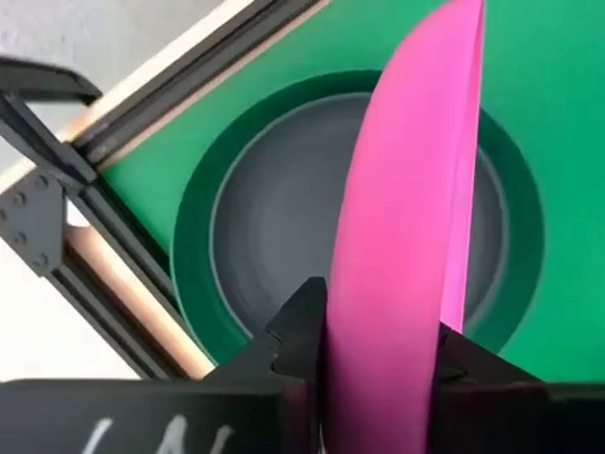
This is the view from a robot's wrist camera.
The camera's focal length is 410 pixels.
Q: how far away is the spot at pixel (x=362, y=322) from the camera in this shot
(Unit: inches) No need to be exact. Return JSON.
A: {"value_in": 3}
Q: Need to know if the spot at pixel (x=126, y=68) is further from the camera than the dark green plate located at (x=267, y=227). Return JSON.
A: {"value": true}
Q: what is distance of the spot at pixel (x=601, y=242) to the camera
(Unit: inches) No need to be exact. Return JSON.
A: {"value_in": 12}
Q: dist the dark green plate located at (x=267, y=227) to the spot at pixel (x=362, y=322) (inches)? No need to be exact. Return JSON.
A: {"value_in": 9}
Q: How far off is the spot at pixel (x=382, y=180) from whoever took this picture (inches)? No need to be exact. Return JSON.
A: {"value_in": 3}
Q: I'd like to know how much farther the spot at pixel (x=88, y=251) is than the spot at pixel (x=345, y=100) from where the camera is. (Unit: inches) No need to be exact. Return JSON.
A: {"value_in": 2}
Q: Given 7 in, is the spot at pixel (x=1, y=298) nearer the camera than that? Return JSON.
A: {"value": false}
